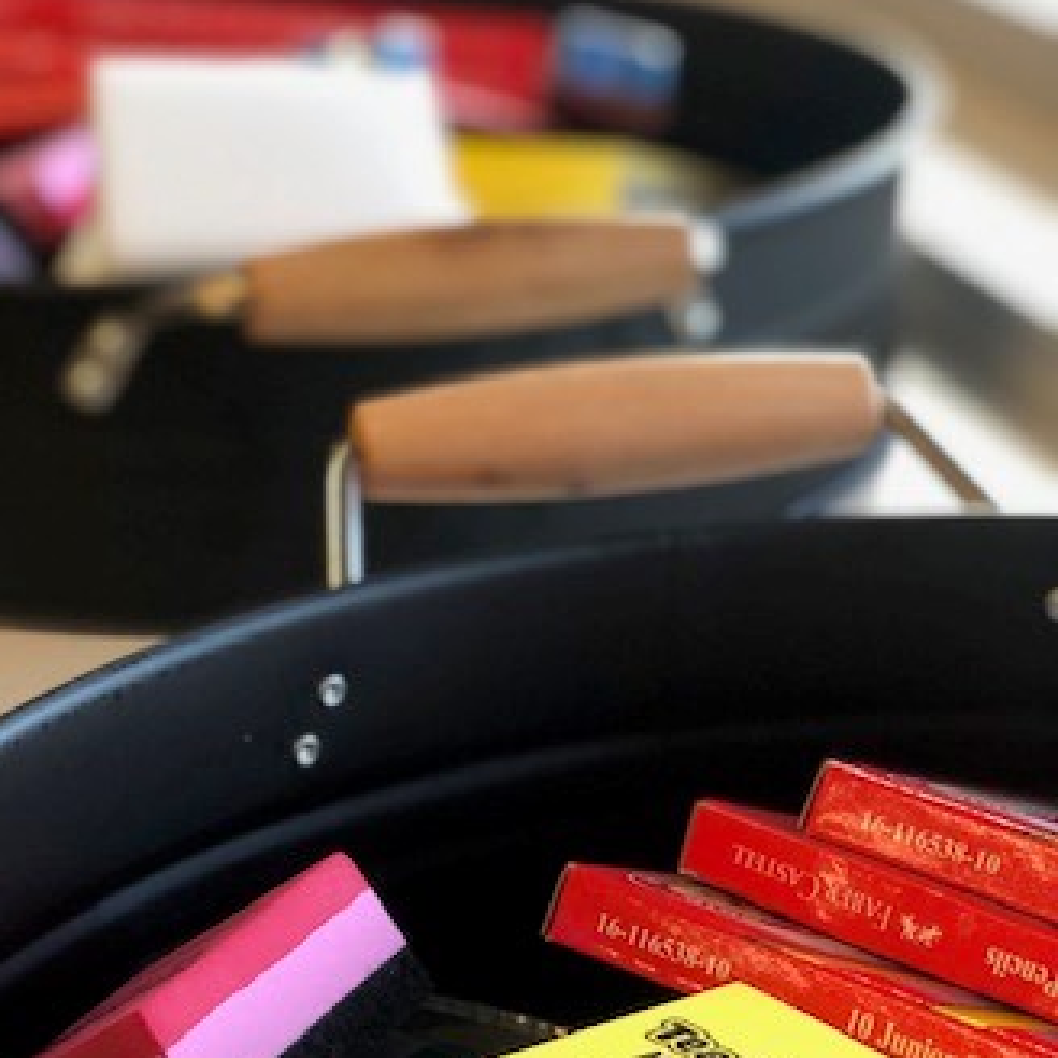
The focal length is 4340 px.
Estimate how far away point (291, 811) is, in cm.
67.9
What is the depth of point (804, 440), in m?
0.736
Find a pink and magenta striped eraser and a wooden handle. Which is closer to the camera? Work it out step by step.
Pink and magenta striped eraser: pixel (204, 1056), depth ≈ 61.7 cm
Wooden handle: pixel (614, 424), depth ≈ 73.0 cm
Compare the depths: 61.7 < 73.0
Answer: pink and magenta striped eraser
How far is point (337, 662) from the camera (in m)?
0.667
